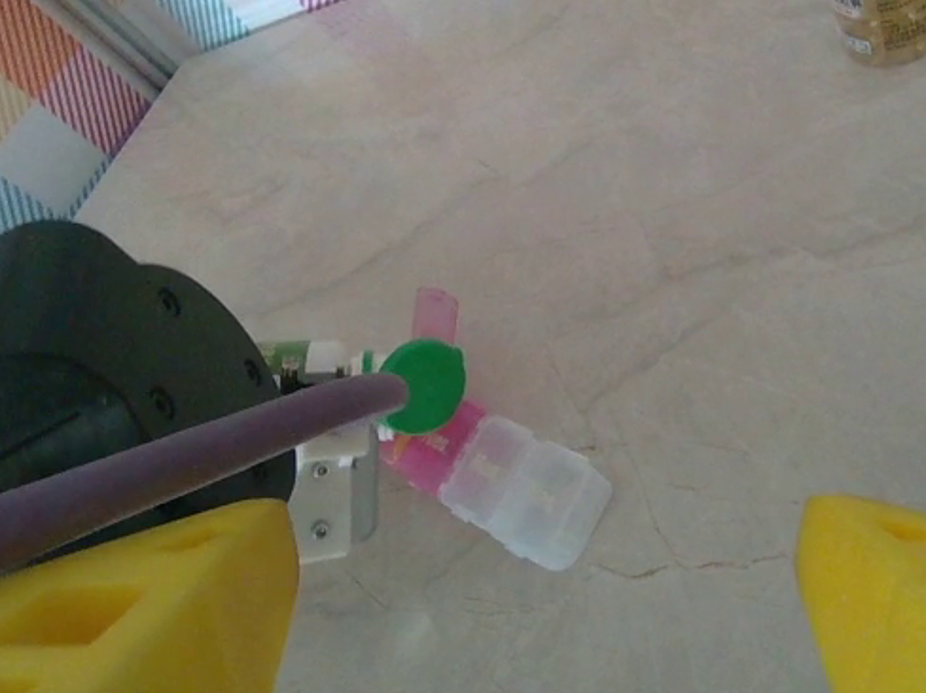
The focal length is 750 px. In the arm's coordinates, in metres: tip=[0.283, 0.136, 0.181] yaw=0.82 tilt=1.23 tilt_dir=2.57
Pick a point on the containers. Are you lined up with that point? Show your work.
Containers: pixel (510, 487)
Spot straight below the gripper: below the image
Offset right in the image ≈ -0.092 m
Offset up in the image ≈ 0.087 m
Image right, in the arm's axes = (cos(yaw), sin(yaw)) = (cos(0.82), sin(0.82)) = (0.682, 0.731)
Image up, in the arm's axes = (-sin(yaw), cos(yaw)) = (-0.731, 0.682)
Move = offset right × image right + offset up × image up = -0.092 × (0.682, 0.731) + 0.087 × (-0.731, 0.682) = (-0.126, -0.008) m
New position = tip + move = (0.283, 0.136) + (-0.126, -0.008) = (0.157, 0.128) m
Length of the move = √((-0.126)² + (-0.008)²) = 0.126 m
Lined up (within 0.02 m)? 0.126 ≥ 0.02, so no
